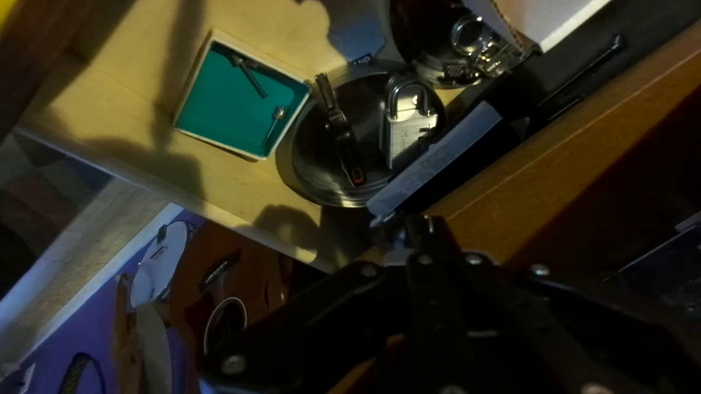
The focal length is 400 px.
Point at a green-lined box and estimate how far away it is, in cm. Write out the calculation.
Position in the image: (236, 98)
Edge pixels: (216, 145), (262, 60)
Span in pixels = √((262 − 216)² + (145 − 60)²) = 97 px
Real span ≈ 7.0 cm
Depth = focal length × real span / span in pixels = 400 × 7.0 / 97 = 28.9 cm
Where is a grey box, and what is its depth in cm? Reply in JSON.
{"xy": [438, 158], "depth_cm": 30.3}
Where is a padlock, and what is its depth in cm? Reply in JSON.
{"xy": [408, 122], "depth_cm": 31.5}
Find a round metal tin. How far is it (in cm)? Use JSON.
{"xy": [328, 180], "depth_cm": 33.8}
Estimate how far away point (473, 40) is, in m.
0.286
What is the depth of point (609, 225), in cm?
28.4
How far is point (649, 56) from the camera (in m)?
0.202
